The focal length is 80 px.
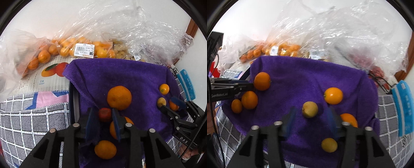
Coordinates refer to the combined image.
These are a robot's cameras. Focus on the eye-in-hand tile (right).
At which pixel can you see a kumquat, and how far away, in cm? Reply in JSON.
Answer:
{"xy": [333, 95], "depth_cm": 13.4}

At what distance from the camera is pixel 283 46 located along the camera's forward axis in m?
0.241

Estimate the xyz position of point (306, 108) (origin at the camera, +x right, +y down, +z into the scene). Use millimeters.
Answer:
(-8, 32, 124)

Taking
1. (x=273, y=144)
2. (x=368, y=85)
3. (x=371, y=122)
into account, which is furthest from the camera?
(x=368, y=85)

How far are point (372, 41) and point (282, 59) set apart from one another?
0.753ft

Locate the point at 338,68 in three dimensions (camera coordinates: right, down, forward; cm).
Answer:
(6.2, -4.6, 18.0)

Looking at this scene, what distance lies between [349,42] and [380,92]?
16.2 centimetres

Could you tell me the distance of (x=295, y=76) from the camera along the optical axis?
7.65 inches

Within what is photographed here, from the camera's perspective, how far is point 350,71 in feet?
0.569

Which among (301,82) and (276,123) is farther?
(301,82)

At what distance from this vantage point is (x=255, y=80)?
0.464 ft

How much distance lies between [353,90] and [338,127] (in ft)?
0.414

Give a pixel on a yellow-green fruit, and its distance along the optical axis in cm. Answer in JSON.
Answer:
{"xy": [310, 109], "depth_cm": 12.2}

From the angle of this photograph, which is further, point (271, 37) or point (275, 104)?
point (271, 37)

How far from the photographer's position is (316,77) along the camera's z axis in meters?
0.191

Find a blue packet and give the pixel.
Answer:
(403, 107)

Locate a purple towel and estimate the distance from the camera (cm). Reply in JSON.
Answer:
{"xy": [304, 75], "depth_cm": 19.6}

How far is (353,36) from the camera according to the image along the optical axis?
0.135m

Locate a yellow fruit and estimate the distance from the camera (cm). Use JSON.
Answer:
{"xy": [329, 145], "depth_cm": 9.1}

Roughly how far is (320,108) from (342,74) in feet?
0.318

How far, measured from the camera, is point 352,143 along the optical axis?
0.045m

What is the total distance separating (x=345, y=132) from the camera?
0.204 feet
